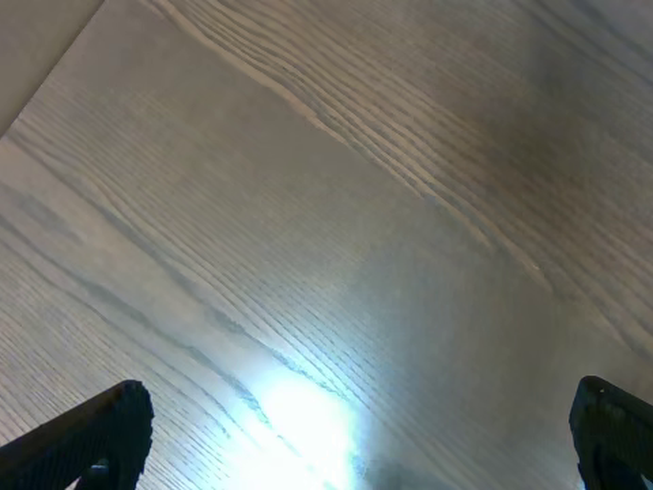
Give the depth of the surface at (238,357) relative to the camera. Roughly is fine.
41 cm.
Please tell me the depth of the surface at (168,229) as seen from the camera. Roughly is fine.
42 cm.
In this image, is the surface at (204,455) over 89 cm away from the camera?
No.
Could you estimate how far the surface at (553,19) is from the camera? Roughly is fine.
39 cm.
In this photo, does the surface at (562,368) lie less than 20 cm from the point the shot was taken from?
No.
